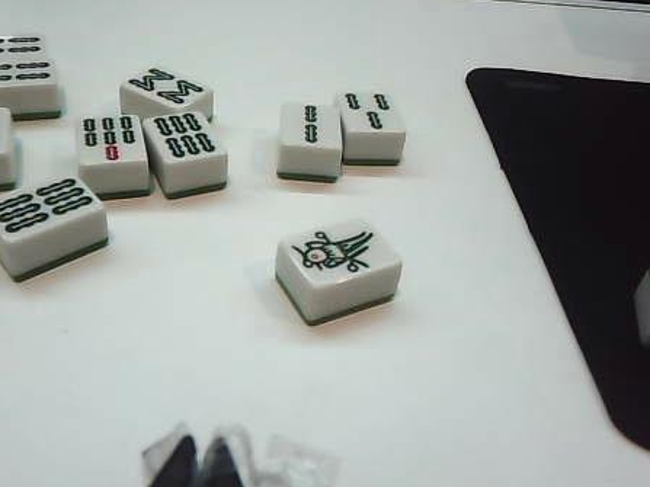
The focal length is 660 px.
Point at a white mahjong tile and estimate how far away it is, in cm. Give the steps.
Location: (336, 269)
Edges: (283, 287), (393, 250)
Apparent size = sqrt((393 - 283)^2 + (287 - 250)^2) = 116 px
Real size: about 4.8 cm
Distance = focal length * real size / apparent size = 660 * 4.8 / 116 = 27.3 cm
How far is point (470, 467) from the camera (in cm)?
22.5
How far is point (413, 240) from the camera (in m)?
0.32
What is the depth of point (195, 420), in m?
0.23
